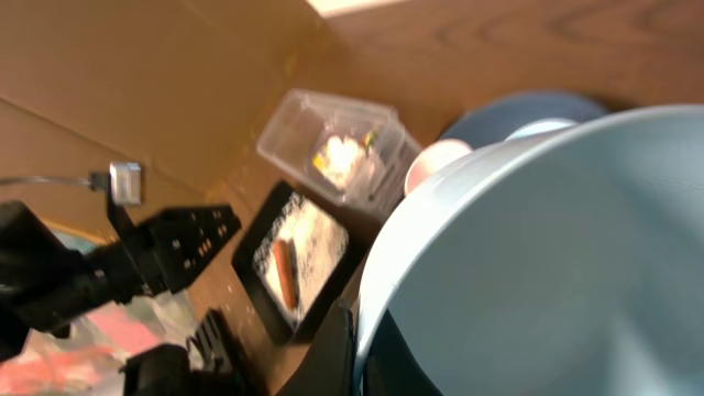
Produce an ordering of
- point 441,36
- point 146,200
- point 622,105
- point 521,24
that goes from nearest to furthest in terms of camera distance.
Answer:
point 622,105
point 521,24
point 441,36
point 146,200

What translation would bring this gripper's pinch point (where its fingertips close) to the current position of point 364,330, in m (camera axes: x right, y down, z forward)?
(0.003, -0.008, -0.023)

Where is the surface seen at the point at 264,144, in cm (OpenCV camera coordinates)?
(-15.5, -9.5, 65.9)

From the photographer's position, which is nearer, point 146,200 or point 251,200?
point 251,200

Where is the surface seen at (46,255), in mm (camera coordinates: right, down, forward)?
(-263, 52, 307)

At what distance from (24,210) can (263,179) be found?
521mm

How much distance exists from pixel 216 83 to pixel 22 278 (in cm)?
71.3

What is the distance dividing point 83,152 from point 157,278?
0.663m

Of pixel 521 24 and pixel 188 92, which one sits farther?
pixel 188 92

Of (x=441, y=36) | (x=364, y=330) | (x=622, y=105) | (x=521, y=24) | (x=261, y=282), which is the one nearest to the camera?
(x=364, y=330)

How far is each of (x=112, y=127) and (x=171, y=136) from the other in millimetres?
124

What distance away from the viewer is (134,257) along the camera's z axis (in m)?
0.326

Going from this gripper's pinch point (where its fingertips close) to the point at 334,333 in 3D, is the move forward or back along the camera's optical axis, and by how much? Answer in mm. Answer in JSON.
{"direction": "back", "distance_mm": 23}

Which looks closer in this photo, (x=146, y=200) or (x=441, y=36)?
(x=441, y=36)

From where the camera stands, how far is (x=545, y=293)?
4.60 inches

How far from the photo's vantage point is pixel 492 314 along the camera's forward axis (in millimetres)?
117

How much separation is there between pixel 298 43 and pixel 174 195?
1.755 ft

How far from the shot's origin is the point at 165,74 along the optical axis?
33.28 inches

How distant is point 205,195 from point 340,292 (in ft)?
2.107

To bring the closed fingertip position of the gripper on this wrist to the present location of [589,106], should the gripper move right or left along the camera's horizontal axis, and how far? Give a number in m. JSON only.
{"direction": "right", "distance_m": 0.213}

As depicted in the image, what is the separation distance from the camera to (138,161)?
0.866 metres

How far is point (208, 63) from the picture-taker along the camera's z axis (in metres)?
0.888

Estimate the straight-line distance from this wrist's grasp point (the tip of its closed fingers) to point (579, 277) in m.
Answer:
0.078

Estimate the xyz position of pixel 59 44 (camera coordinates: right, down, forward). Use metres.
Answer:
(-0.598, -0.314, 0.732)

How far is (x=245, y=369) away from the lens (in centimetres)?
56.8

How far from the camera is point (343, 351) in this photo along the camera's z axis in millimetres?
65

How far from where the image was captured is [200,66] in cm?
88.1
